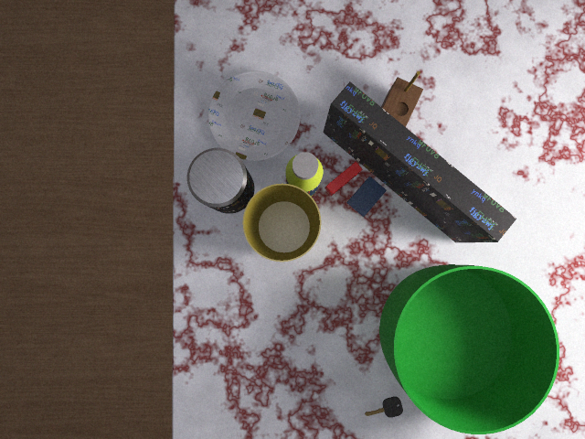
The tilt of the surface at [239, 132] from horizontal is 0°.
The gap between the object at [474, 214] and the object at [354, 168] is 0.7 centimeters.
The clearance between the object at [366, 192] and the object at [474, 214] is 0.6 centimeters.
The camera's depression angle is 86°.
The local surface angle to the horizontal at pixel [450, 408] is 87°.
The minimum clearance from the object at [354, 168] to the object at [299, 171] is 1.0 centimeters.
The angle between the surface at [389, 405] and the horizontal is 0°.
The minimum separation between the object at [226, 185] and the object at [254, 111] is 1.0 centimeters.
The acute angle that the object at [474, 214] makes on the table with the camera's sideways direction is 40°.
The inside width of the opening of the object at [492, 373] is 19.4 centimeters.
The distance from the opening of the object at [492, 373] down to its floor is 9.6 centimeters.
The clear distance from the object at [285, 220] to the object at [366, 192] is 5.9 centimeters.
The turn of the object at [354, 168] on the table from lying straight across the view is 40°.
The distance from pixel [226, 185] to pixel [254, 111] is 16.8 centimeters.
